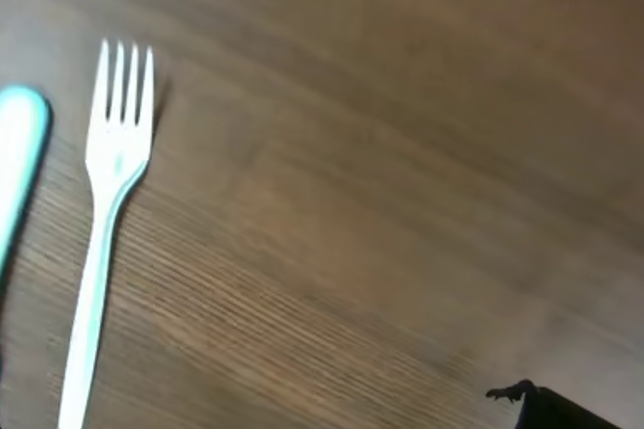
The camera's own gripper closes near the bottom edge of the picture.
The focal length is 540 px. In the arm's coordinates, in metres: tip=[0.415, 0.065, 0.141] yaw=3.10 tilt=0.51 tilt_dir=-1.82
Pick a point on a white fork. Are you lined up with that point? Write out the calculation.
White fork: at (120, 121)
Spot straight below the gripper: (221, 309)
Offset right in the picture: about -0.045 m
Offset up in the picture: about 0.082 m
Picture right, in the arm's axes = (cos(yaw), sin(yaw)) = (cos(3.10), sin(3.10)) = (-0.999, 0.042)
Picture up, in the arm's axes = (-sin(yaw), cos(yaw)) = (-0.042, -0.999)
Move = offset right * picture right + offset up * picture up = -0.045 * (-0.999, 0.042) + 0.082 * (-0.042, -0.999) = (0.042, -0.084) m
Goal = tip + move = (0.415, 0.065) + (0.042, -0.084) = (0.457, -0.019) m
Length of the move = sqrt(0.042^2 + (-0.084)^2) = 0.094 m
Lined up (within 0.02 m)? 0.094 >= 0.02, so no
